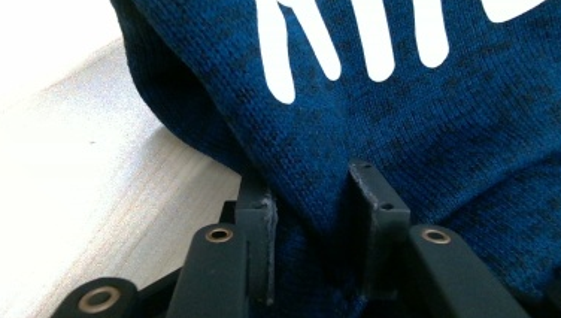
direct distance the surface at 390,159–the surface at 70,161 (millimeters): 103
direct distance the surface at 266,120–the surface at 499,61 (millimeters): 99
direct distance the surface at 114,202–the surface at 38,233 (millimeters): 21
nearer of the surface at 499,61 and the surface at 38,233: surface at 38,233
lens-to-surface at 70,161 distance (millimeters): 99
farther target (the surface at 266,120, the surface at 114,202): surface at 114,202
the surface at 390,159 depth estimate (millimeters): 109
